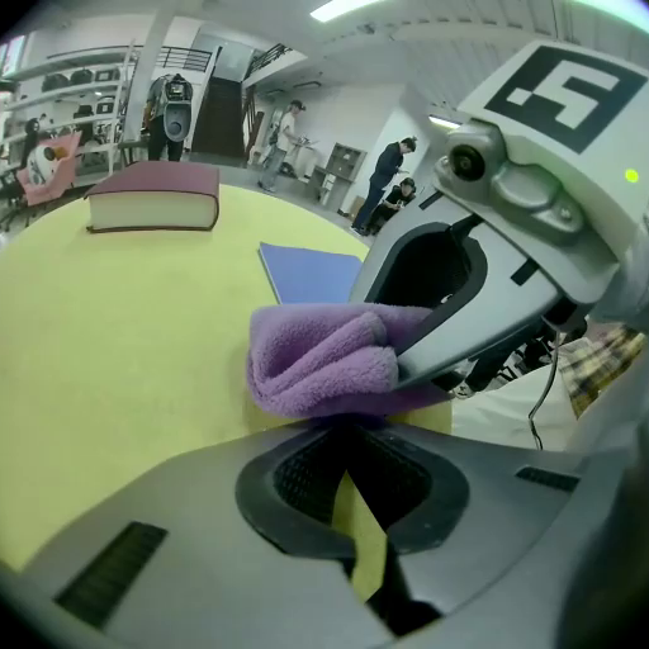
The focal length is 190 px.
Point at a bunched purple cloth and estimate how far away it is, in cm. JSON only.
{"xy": [318, 361], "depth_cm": 9.9}
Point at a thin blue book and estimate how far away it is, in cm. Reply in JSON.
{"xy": [313, 270], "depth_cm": 21.3}
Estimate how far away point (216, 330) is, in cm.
11.3
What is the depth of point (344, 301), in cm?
19.7
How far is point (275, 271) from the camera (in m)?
0.182
